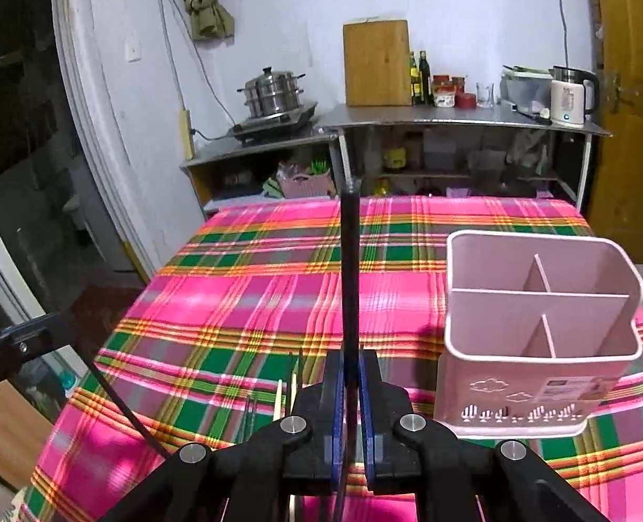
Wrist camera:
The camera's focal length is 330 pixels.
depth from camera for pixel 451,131 around 1.4 m
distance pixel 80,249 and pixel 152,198 around 2.1 m
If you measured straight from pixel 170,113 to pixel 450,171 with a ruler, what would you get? around 1.3 m
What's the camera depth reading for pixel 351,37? around 1.3 m
